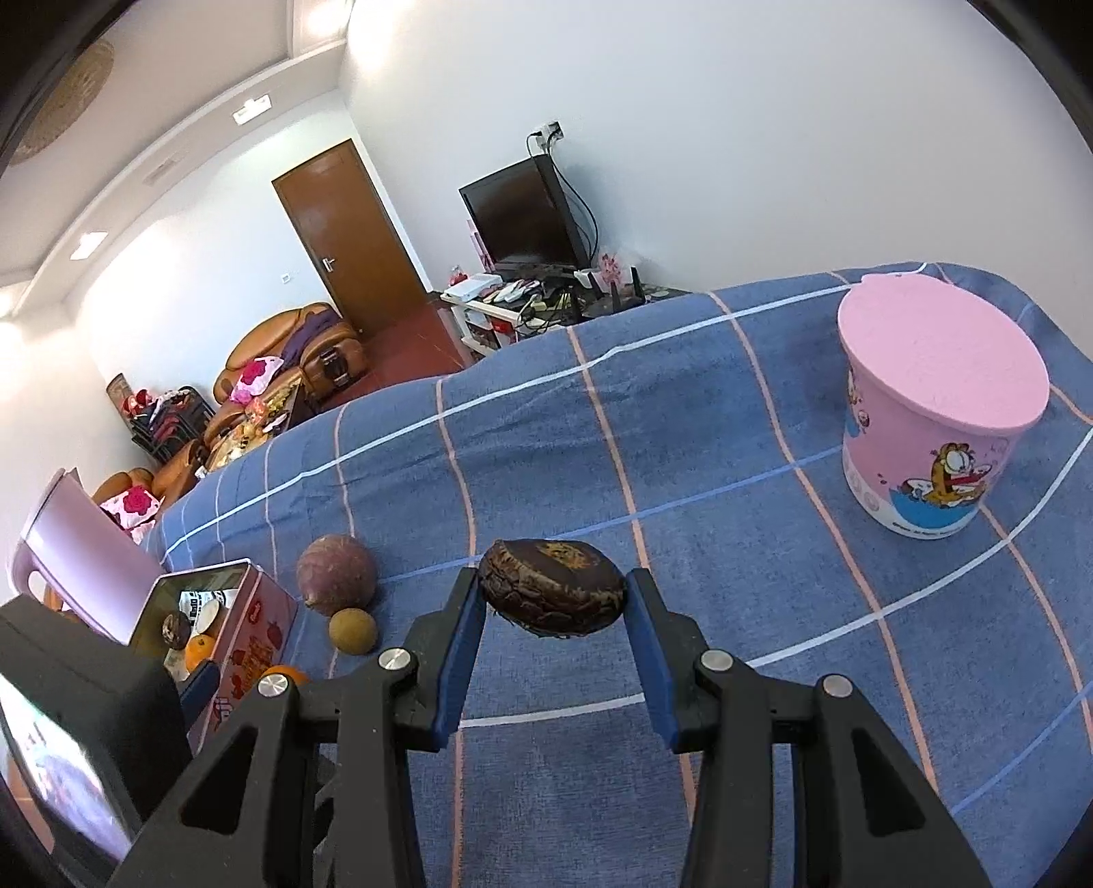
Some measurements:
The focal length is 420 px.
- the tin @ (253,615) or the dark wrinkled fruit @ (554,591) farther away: The tin
